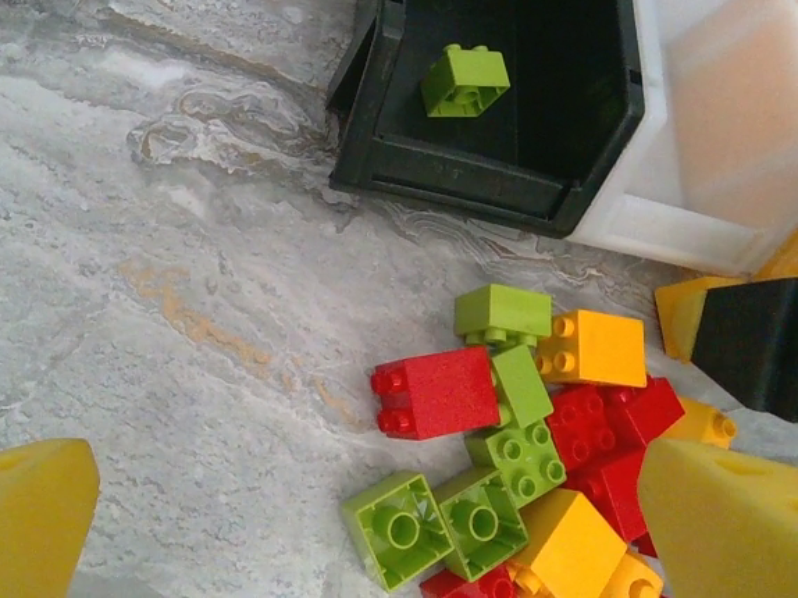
Measured against the white bin near (701, 191), does the small red plastic brick near (434, 395) sit left or right in the frame?
left
If the robot picked up the orange-yellow brick near (592, 346), which horizontal direction would it need to carry it to reach the small red plastic brick near (434, 395)?
left
Which way does the white bin near (701, 191) need to move relative to the camera to reach the small red plastic brick near (434, 395), farther or closer?
closer
